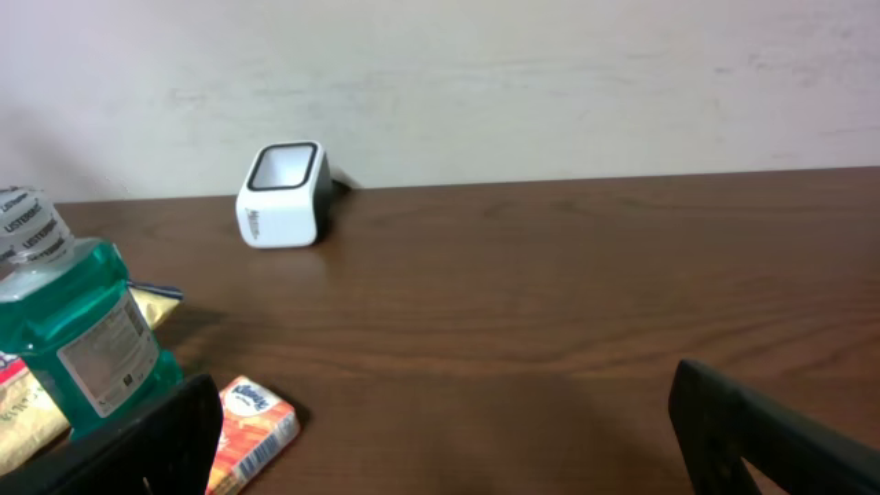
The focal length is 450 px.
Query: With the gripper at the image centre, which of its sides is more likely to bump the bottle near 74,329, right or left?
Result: left
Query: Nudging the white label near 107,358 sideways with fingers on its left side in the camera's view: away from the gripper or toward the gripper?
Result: toward the gripper
